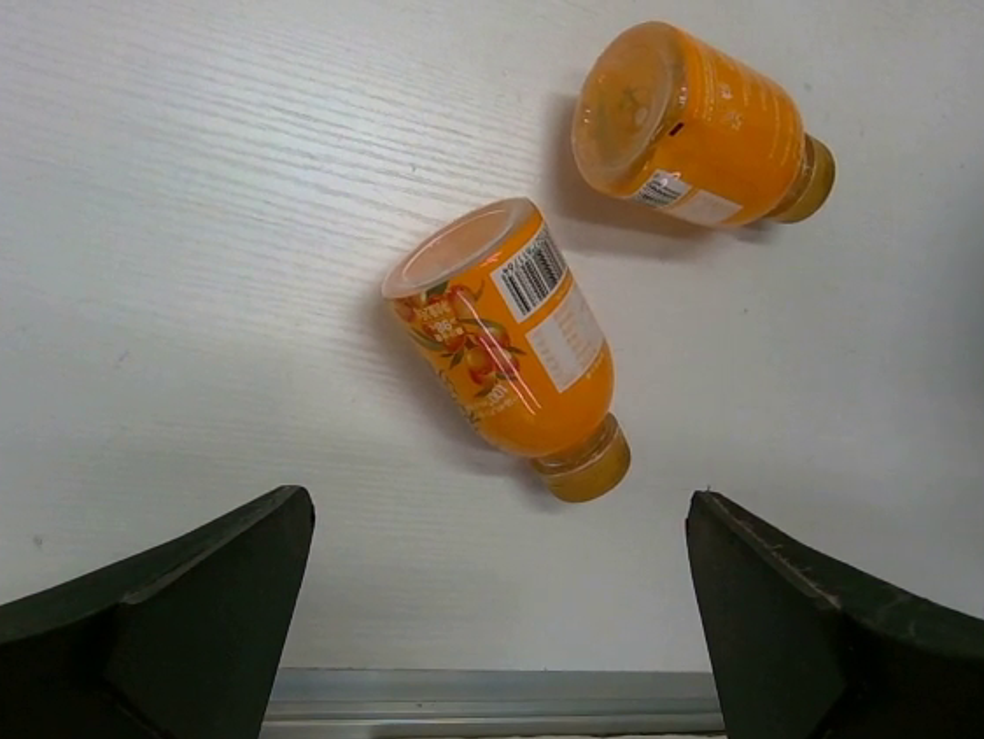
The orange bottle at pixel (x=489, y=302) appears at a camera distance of 22 cm.
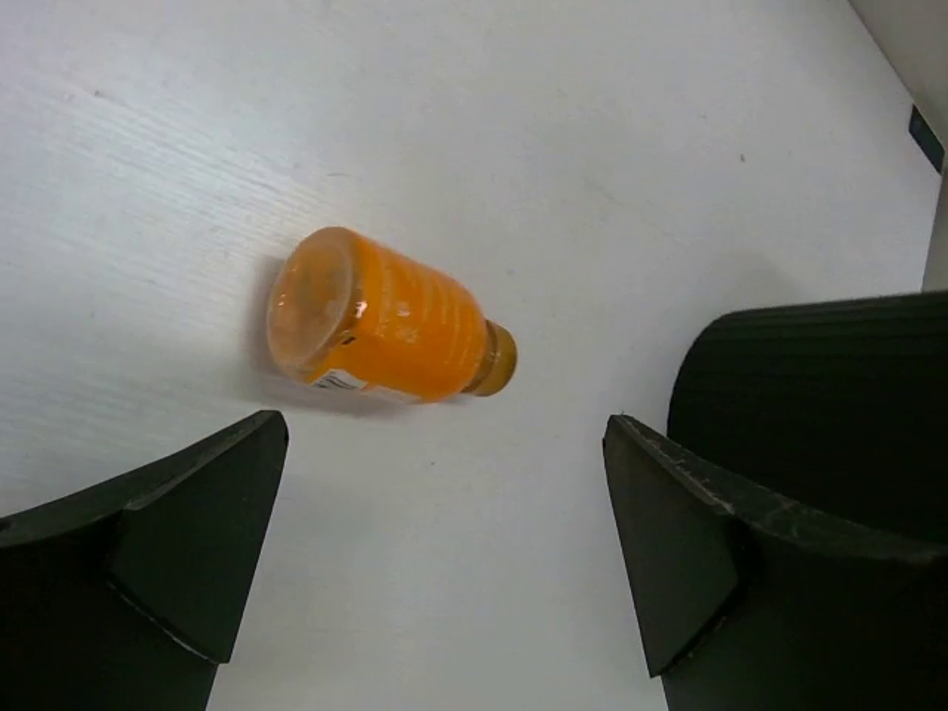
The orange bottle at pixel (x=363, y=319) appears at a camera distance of 21 cm.
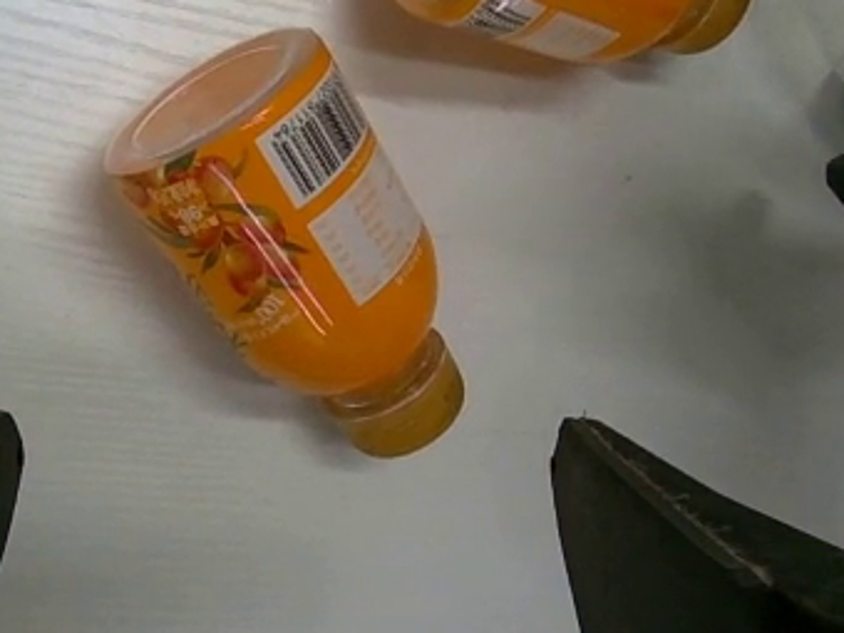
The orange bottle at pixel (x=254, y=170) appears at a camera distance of 22 cm.
